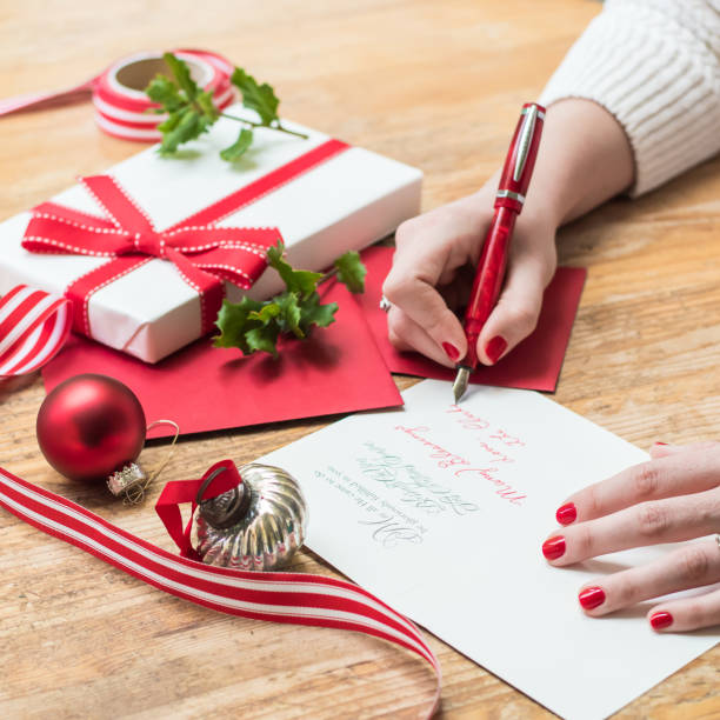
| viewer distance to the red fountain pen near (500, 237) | 0.664m |
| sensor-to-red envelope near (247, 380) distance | 0.648m |
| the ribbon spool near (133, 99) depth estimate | 0.828m |
